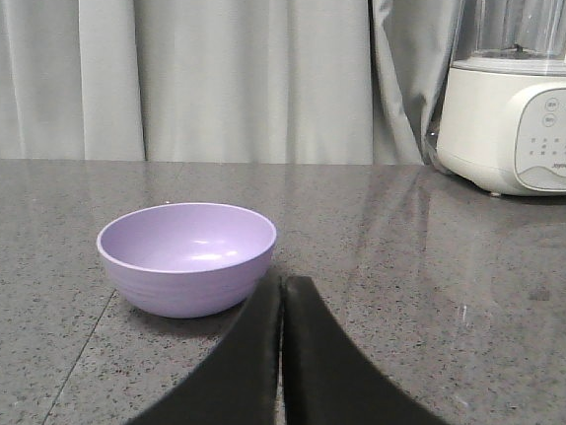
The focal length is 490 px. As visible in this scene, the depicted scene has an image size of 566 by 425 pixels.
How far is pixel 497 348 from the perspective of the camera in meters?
0.355

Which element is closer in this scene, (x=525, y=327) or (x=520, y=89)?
(x=525, y=327)

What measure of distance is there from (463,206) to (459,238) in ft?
0.378

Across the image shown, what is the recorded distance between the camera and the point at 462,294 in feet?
1.404

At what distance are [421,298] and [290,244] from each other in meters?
0.150

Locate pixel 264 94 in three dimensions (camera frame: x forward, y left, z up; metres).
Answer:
(0.801, 0.030, 0.195)

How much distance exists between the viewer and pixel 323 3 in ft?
2.483

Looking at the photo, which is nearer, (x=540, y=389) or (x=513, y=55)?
(x=540, y=389)

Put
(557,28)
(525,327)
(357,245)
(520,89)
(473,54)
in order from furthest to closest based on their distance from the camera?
(473,54)
(557,28)
(520,89)
(357,245)
(525,327)

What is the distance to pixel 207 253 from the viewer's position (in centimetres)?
43.6

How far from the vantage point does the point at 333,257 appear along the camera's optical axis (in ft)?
1.601

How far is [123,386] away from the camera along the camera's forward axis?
12.12 inches

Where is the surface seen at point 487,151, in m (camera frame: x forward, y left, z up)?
(0.656, -0.272, 0.082)

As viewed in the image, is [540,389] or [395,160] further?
[395,160]

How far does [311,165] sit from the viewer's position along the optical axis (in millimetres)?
828

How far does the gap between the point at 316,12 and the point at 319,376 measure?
76.8 cm

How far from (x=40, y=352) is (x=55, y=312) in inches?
1.98

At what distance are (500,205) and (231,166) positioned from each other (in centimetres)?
40.7

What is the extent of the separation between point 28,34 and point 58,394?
24.58 inches

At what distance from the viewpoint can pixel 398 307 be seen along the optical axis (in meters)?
0.404

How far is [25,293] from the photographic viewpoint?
40.8cm

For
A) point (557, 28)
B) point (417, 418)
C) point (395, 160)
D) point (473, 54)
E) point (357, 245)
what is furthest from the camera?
point (395, 160)

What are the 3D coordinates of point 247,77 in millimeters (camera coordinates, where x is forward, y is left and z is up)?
(785, 56, 218)
